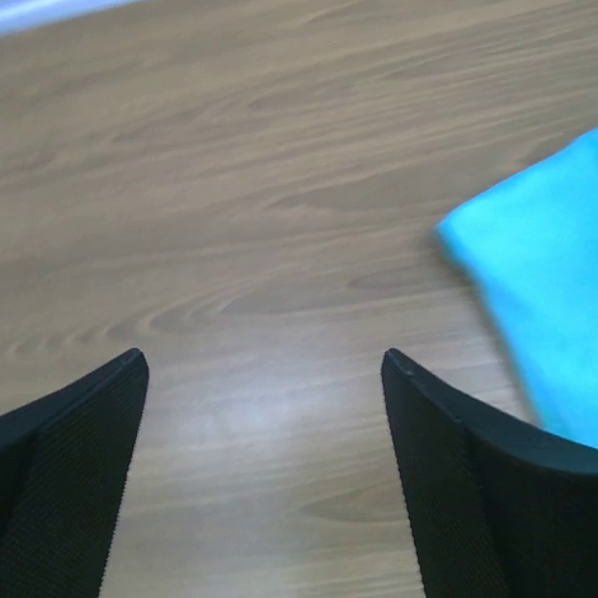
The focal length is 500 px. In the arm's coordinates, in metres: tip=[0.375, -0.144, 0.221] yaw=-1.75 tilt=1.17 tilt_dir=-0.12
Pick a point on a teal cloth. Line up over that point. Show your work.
Teal cloth: at (571, 248)
Going straight down, the gripper lands at: (315, 409)
Gap right in the image ≈ 0.174 m
Gap up in the image ≈ 0.099 m
Image right, in the arm's axes = (cos(yaw), sin(yaw)) = (cos(-1.75), sin(-1.75)) = (-0.178, -0.984)
Image up, in the arm's axes = (-sin(yaw), cos(yaw)) = (0.984, -0.178)
Move = gap right * image right + gap up * image up = 0.174 * (-0.178, -0.984) + 0.099 * (0.984, -0.178) = (0.066, -0.189) m
New position = tip + move = (0.375, -0.144) + (0.066, -0.189) = (0.441, -0.333) m
Length of the move = sqrt(0.066^2 + (-0.189)^2) = 0.200 m
Lined up already (within 0.02 m)? 0.200 >= 0.02, so no
